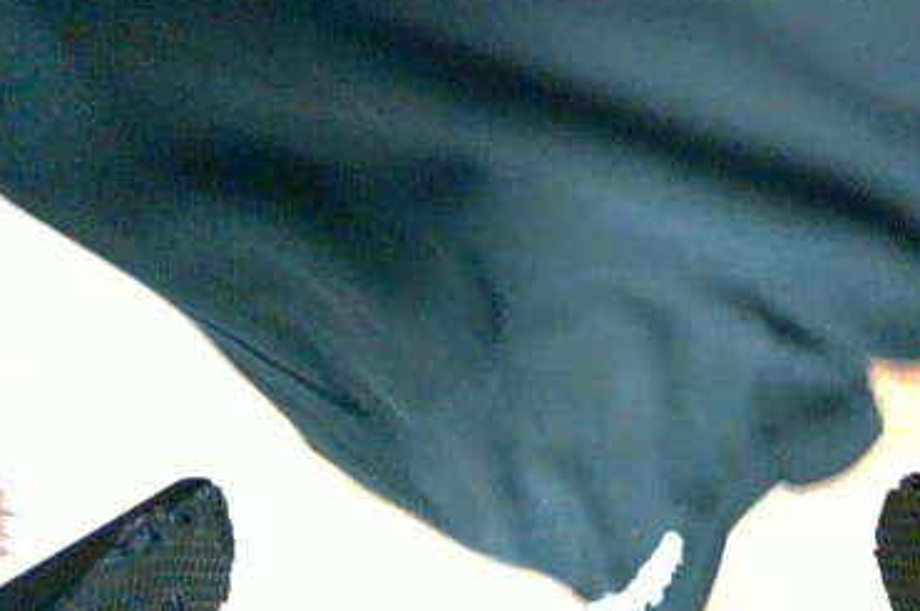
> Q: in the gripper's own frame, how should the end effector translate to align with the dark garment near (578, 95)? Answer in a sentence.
Aligning the claw with the dark garment near (578, 95) in the gripper's own frame takes 0.2 inches to the right and 0.7 inches up.
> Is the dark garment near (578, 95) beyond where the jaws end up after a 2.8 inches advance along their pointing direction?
Yes.
